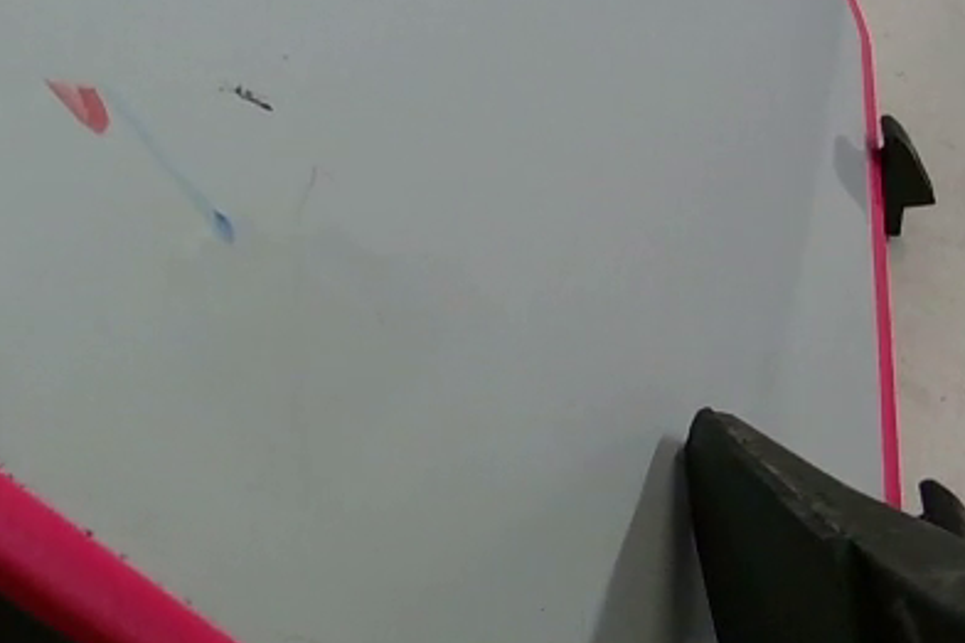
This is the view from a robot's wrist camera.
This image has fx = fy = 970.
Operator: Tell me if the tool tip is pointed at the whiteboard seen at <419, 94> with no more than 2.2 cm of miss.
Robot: No.
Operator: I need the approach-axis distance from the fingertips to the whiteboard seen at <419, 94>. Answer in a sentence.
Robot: Counting only the direction the gripper points, the whiteboard seen at <419, 94> is ahead of the jaw tips by 1 in.
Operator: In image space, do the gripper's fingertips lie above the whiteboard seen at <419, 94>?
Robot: No.
